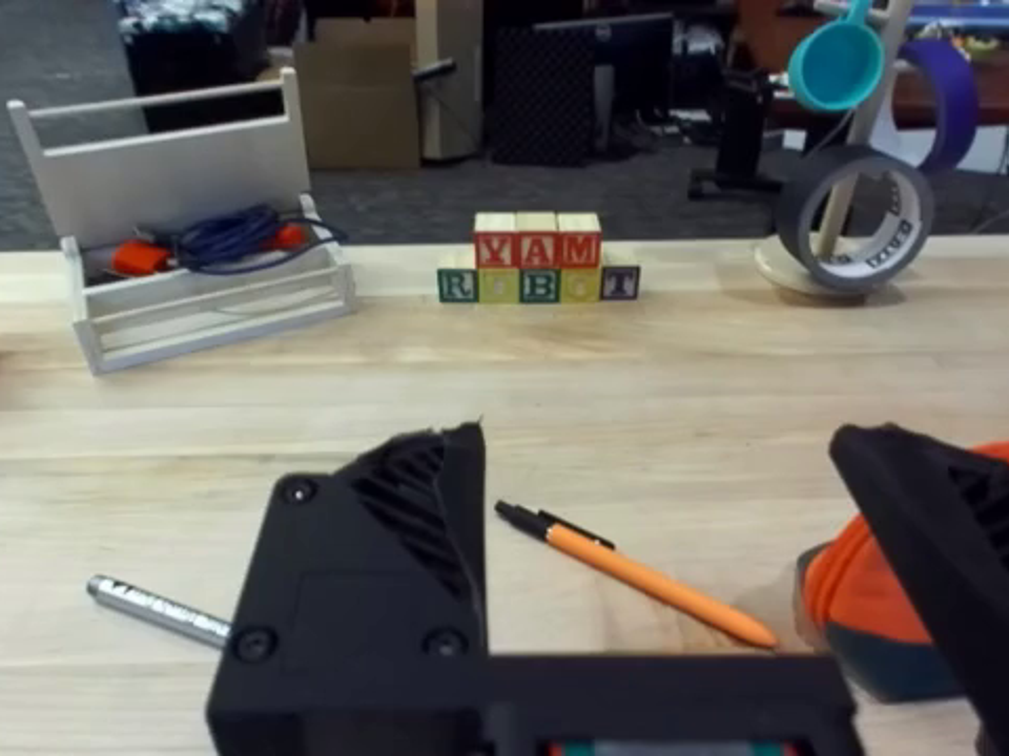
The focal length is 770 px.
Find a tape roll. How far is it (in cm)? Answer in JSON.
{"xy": [860, 269], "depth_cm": 55.8}
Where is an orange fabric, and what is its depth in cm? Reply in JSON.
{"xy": [856, 597], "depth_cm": 30.5}
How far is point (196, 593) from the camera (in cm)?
36.3
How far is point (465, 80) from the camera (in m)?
3.090
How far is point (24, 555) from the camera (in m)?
0.382
